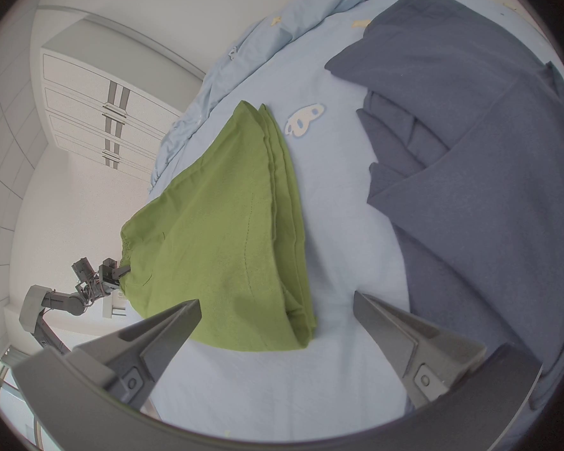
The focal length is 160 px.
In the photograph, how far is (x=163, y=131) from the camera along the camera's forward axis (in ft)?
3.555

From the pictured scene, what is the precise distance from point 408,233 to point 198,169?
27.5cm

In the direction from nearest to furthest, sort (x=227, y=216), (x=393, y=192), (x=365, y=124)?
(x=393, y=192) → (x=365, y=124) → (x=227, y=216)

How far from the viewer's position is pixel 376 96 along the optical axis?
0.307 feet

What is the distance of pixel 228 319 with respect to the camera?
3.66 inches

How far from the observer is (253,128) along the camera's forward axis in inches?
7.02

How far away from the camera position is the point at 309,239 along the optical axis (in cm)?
10.9

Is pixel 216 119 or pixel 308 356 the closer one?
pixel 308 356

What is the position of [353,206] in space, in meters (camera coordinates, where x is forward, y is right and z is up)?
(0.096, 0.044, 0.011)

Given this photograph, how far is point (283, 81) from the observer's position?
196mm

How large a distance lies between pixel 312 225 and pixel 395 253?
0.177 feet

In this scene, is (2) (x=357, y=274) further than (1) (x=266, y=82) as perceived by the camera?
No

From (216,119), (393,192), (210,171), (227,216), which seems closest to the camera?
(393,192)

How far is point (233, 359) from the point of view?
0.391 feet

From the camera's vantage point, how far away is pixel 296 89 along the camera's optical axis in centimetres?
16.9

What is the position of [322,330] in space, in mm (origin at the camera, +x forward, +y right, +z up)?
(86, 24, -61)

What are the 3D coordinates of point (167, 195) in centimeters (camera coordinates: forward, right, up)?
(26.7, -21.6, 5.5)

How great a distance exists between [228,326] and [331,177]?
122mm

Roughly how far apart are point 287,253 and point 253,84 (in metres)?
0.367

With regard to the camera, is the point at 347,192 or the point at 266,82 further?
the point at 266,82

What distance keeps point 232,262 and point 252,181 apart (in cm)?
7.9

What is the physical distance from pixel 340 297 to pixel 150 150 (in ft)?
6.548

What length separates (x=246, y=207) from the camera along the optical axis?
0.439 ft
